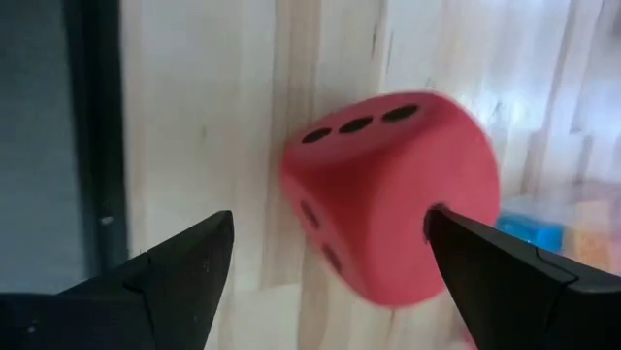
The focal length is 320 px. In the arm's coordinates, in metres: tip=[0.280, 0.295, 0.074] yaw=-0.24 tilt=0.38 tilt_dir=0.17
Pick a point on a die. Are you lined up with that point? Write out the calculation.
Die: pixel (389, 194)
Going straight down, the gripper lands at: (317, 209)
Error right in the picture ≈ 0.023 m
Error up in the picture ≈ 0.009 m
Picture right, in the arm's axes = (cos(yaw), sin(yaw)) = (cos(-0.24), sin(-0.24)) = (0.971, -0.238)
Picture up, in the arm's axes = (-sin(yaw), cos(yaw)) = (0.238, 0.971)
Move = error right × picture right + error up × picture up = 0.023 × (0.971, -0.238) + 0.009 × (0.238, 0.971) = (0.024, 0.003) m
New position = tip + move = (0.280, 0.295) + (0.024, 0.003) = (0.304, 0.298) m
Length of the move = √(0.024² + 0.003²) = 0.024 m
Lined up (within 0.02 m)? 0.024 ≥ 0.02, so no
